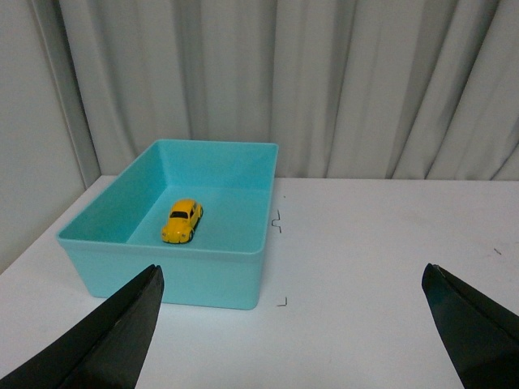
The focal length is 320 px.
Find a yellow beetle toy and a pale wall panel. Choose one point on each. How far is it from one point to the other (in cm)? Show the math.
Yellow beetle toy: pixel (182, 221), depth ≈ 49.0 cm
Pale wall panel: pixel (32, 121), depth ≈ 51.2 cm
Gap across the image ≈ 29.2 cm
Depth gap = 51.2 − 49.0 = 2.2 cm
Straight-line distance = √(gap across the image² + depth gap²) = √(29.2² + 2.2²) = 29.3 cm
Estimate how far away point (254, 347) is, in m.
0.359
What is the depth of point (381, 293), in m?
0.429
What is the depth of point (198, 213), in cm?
54.2
